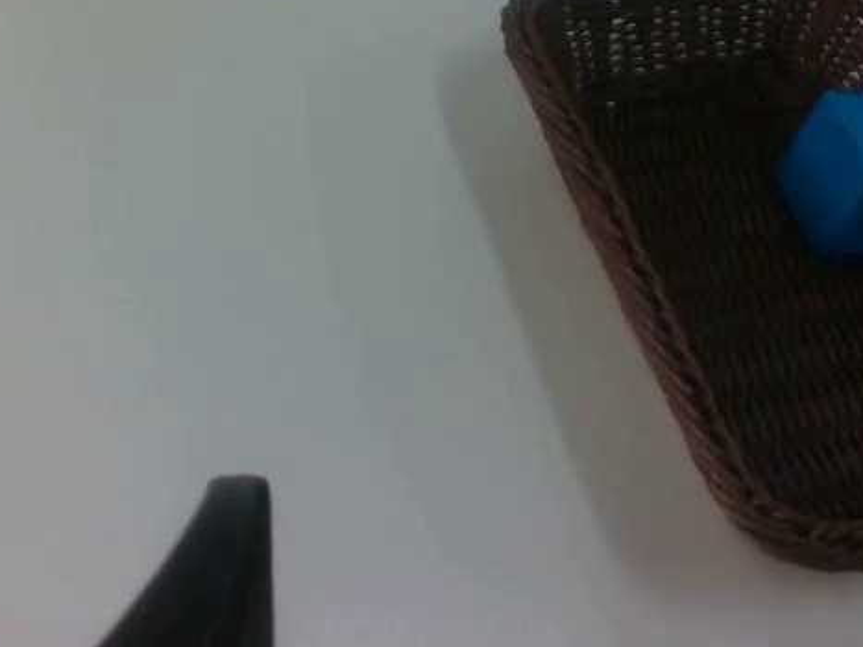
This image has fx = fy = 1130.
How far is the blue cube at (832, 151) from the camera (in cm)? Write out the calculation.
Real size ≈ 7.0 cm
Endpoints: (832, 91), (832, 257)
Size in the image = 257 - 91 = 166 px
Distance from the camera = focal length * real size / size in the image = 1130 * 7.0 / 166 = 47.7 cm
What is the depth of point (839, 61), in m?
0.55
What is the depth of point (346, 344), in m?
0.47
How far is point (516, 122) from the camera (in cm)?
56.4
